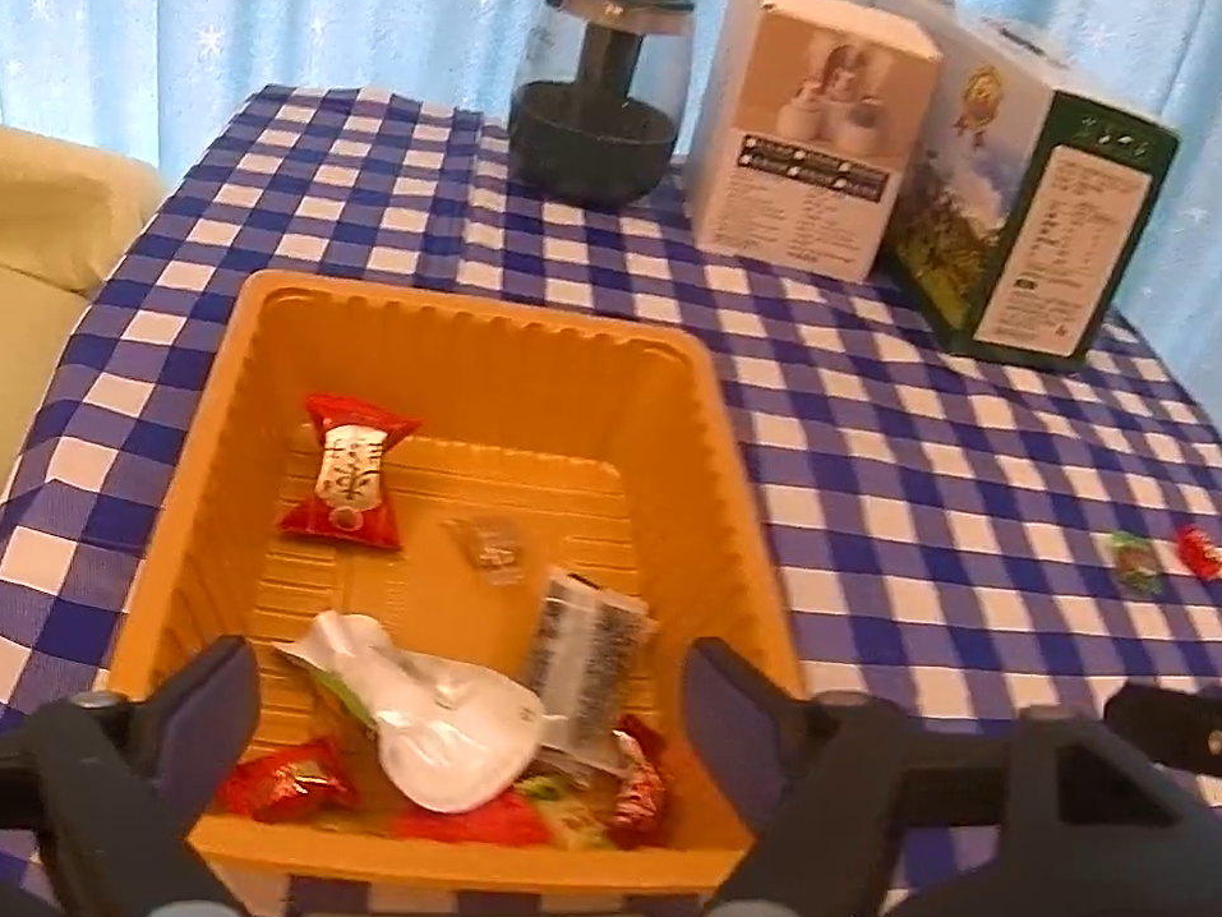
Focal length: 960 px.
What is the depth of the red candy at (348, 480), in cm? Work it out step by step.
Physical span ~ 5.9 cm
Opposite edges: (339, 539), (362, 401)
Span in the image = sqrt((362 - 339)**2 + (539 - 401)**2) = 140 px
Depth = focal length * physical span / span in the image = 960 * 5.9 / 140 = 40.5 cm
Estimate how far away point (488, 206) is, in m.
0.652
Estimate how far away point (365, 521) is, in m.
0.388
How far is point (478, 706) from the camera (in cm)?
29.0
